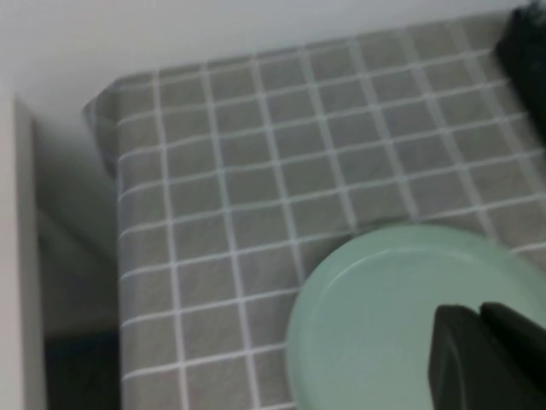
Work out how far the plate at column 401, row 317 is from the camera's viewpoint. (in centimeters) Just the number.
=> 38.5
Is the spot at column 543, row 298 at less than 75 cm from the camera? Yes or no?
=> yes
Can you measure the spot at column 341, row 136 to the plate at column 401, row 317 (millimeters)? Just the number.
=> 180
